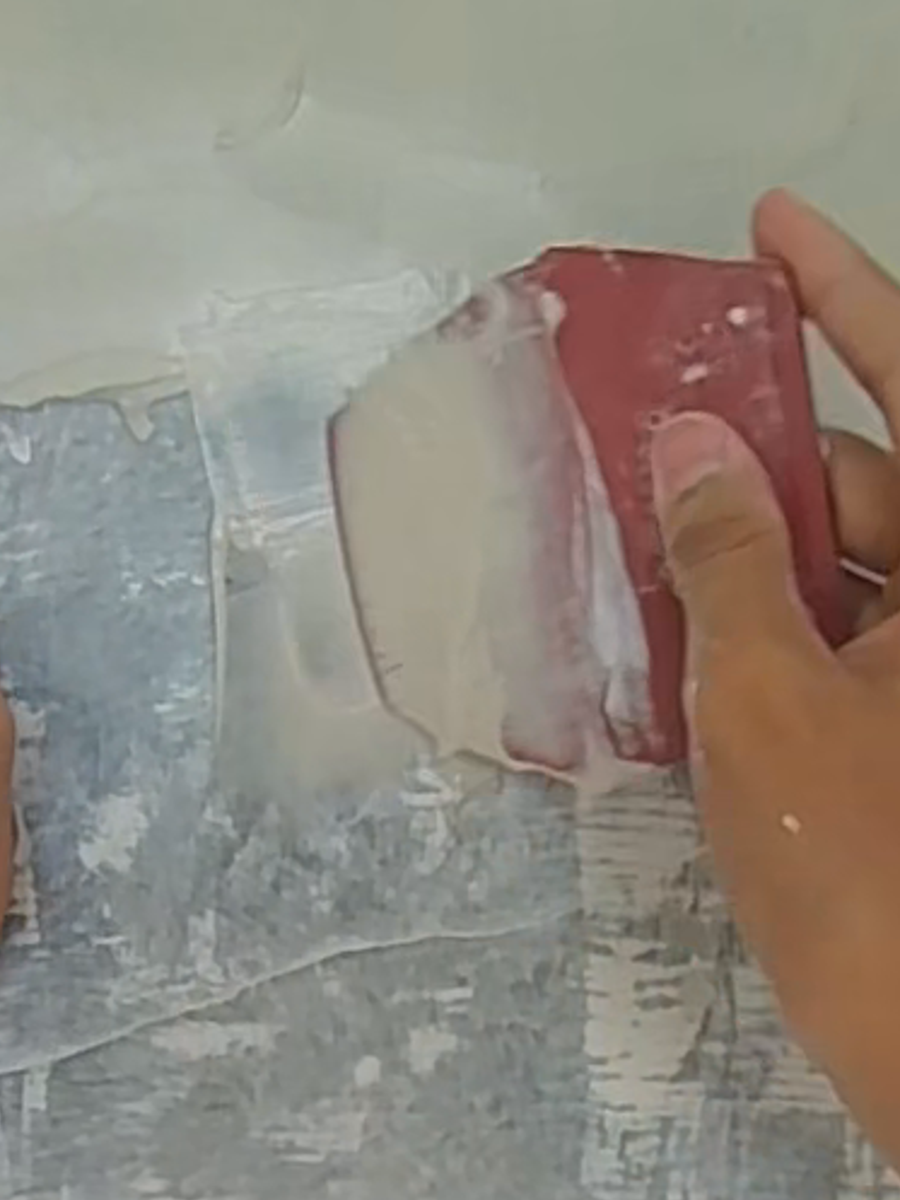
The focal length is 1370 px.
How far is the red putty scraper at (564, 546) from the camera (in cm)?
26.9
